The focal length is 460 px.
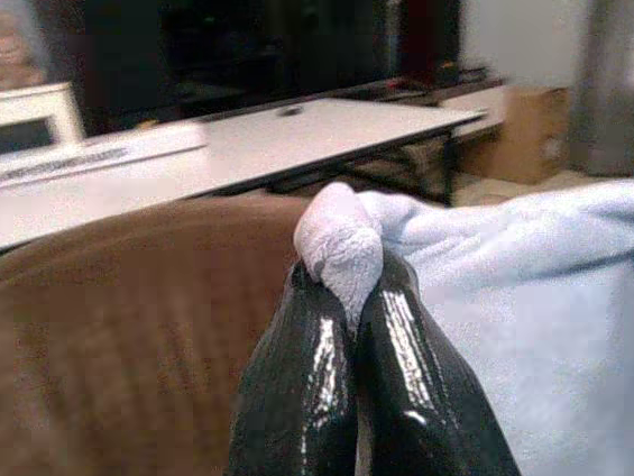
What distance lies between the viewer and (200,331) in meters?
0.612

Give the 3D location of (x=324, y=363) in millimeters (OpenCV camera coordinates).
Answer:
(1, 17, 63)

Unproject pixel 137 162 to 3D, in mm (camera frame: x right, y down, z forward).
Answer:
(-402, -169, 1018)

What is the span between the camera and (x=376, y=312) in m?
0.071

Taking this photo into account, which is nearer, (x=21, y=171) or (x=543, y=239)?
(x=543, y=239)

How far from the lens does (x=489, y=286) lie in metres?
0.118

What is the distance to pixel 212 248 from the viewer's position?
631 millimetres

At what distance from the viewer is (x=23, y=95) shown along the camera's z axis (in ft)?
3.777

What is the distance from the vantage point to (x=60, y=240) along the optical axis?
62.3 centimetres

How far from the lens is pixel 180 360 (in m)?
0.605

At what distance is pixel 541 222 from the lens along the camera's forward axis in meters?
0.127

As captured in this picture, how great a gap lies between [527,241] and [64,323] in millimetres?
596

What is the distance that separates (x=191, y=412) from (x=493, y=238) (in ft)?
1.897

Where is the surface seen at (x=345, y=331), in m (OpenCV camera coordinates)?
(0.004, 0.014, 0.069)

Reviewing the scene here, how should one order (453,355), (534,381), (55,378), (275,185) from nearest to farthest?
1. (453,355)
2. (534,381)
3. (55,378)
4. (275,185)

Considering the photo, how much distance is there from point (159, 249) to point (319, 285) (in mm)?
587

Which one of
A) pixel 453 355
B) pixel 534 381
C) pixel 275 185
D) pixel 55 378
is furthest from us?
pixel 275 185

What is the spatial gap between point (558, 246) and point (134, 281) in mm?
574

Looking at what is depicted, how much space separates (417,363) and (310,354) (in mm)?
15

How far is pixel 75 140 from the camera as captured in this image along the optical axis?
124.5 cm

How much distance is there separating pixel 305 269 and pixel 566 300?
7.7 cm

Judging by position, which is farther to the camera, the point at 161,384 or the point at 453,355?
the point at 161,384

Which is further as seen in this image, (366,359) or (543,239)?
(543,239)
